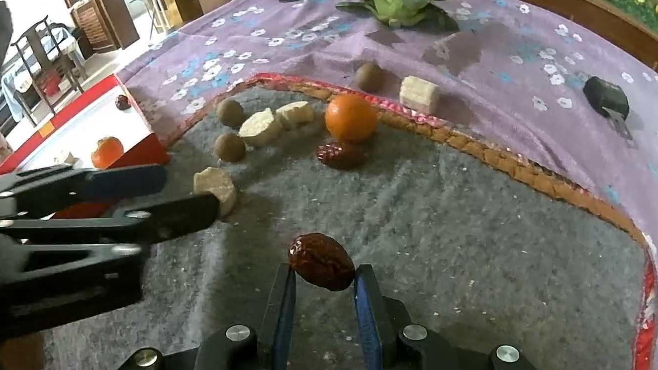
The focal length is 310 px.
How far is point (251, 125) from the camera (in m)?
0.223
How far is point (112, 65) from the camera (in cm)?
261.5
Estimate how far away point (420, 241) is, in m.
0.167
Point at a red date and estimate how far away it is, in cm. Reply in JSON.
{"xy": [322, 261], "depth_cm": 11.4}
